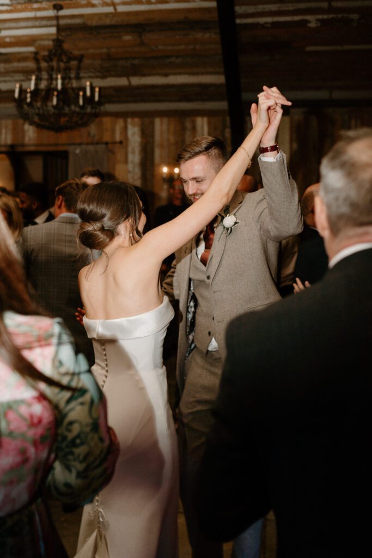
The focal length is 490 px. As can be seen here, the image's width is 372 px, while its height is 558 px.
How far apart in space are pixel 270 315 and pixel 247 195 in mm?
1337

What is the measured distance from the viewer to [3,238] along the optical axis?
3.27ft

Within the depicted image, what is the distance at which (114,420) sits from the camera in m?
1.85

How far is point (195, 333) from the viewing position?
7.14 feet

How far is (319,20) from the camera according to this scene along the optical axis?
5066 mm

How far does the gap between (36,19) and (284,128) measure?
4205mm

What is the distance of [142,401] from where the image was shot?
1873mm

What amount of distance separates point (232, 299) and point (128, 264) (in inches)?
18.5

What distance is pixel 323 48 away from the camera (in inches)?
224

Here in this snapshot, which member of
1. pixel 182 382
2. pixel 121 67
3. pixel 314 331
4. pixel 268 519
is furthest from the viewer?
pixel 121 67

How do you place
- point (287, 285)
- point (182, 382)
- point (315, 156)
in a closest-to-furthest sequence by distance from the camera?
point (182, 382), point (287, 285), point (315, 156)

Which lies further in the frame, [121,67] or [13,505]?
[121,67]

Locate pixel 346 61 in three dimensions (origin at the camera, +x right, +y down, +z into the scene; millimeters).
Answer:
(1955, -2647, 5984)

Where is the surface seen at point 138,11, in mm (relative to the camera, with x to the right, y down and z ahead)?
(-488, -2718, 5004)

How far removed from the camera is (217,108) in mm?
8078

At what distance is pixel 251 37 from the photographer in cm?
533

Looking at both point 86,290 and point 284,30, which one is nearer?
point 86,290

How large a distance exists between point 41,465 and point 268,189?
129 cm

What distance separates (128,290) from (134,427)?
514mm

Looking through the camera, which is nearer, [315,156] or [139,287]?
[139,287]

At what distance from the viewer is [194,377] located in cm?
213

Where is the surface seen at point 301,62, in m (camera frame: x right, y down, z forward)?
(1.42, -2.66, 6.04)

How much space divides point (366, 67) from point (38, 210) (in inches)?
176
